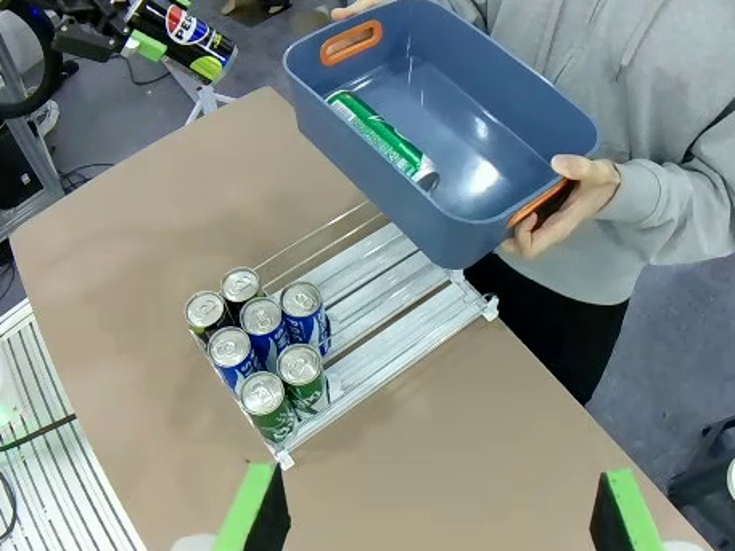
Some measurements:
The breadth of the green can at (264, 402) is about 48mm.
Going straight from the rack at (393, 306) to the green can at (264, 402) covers 282mm.
